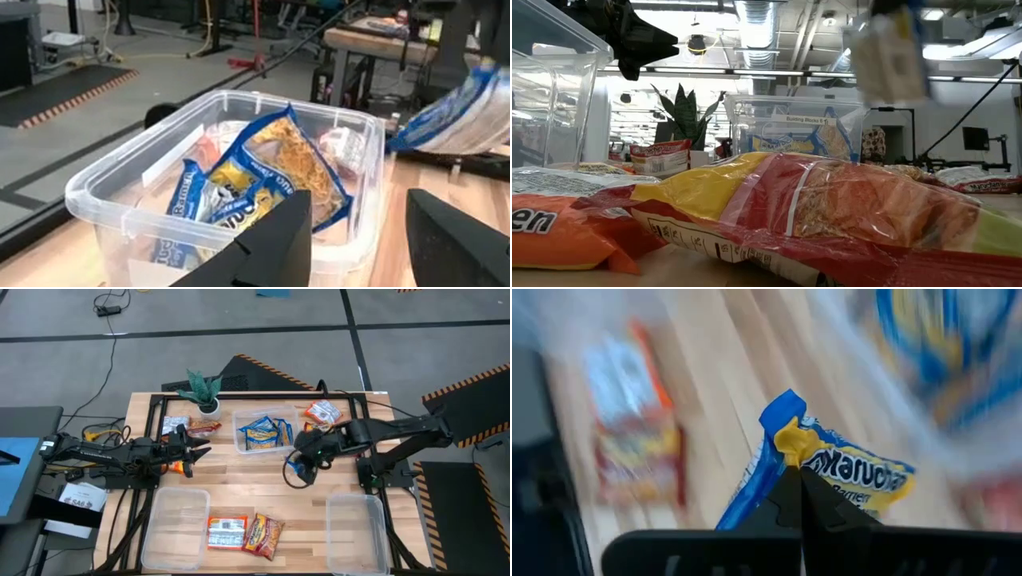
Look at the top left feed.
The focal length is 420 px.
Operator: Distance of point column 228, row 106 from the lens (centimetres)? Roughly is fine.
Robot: Looks like 47 cm.
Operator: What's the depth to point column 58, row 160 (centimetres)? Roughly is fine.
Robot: About 253 cm from the camera.
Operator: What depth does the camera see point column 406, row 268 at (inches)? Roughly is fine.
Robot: That's 18 in.
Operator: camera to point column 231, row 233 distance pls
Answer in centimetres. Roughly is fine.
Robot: Its depth is about 23 cm.
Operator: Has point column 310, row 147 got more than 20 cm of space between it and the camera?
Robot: Yes
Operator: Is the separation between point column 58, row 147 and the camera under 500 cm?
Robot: Yes
